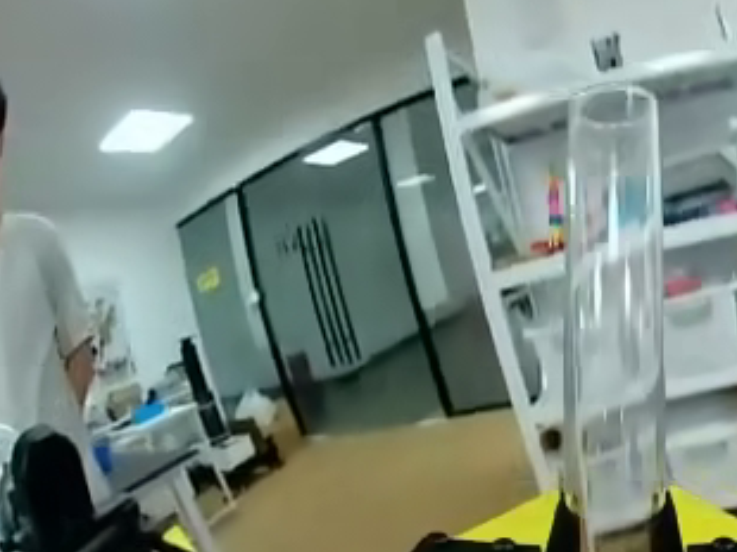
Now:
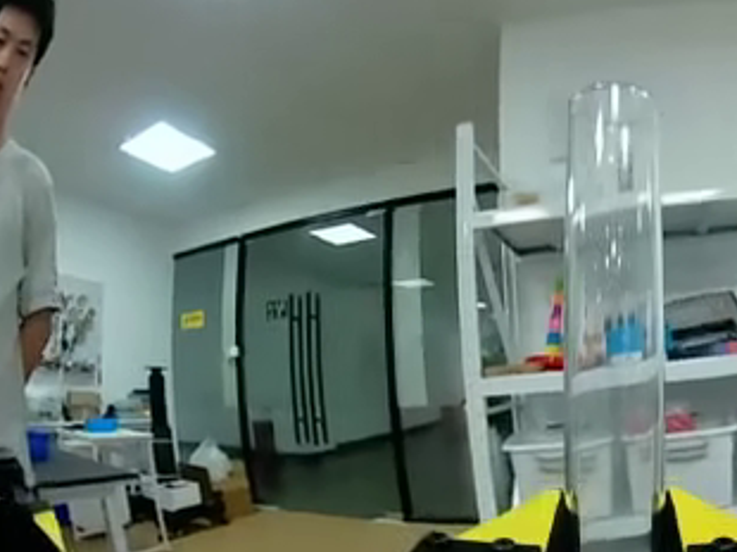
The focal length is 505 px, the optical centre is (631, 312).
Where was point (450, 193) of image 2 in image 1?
[430, 95]
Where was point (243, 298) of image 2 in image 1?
[252, 244]
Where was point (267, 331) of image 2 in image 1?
[282, 268]
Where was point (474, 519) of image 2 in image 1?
[511, 399]
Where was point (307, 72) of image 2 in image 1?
[265, 18]
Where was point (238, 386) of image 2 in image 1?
[266, 328]
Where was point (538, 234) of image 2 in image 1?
[525, 123]
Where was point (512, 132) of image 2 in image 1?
[481, 22]
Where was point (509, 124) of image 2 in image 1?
[477, 14]
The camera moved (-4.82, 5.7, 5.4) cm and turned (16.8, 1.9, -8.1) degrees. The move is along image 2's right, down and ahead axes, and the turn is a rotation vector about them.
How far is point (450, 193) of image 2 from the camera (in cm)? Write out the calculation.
Same point in image 1: (430, 95)
Lens distortion: too large to triangulate
Depth: about 318.7 cm
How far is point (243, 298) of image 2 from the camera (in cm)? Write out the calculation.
Same point in image 1: (252, 244)
Lens distortion: too large to triangulate
Depth: about 326.0 cm
